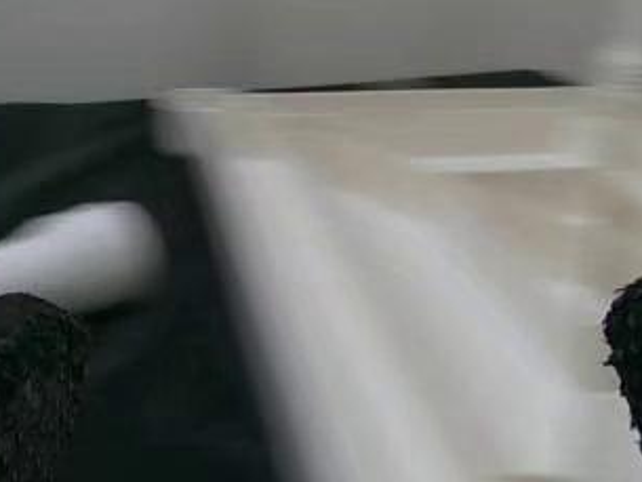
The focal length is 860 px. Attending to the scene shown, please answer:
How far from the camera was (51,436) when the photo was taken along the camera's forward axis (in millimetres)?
88

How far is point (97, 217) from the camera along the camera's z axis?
1.065 feet

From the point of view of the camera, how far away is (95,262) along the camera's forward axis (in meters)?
0.317

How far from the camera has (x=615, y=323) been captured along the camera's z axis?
0.334 feet

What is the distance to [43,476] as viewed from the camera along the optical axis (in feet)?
0.276

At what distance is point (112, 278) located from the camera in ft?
1.057

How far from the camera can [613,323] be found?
4.04 inches
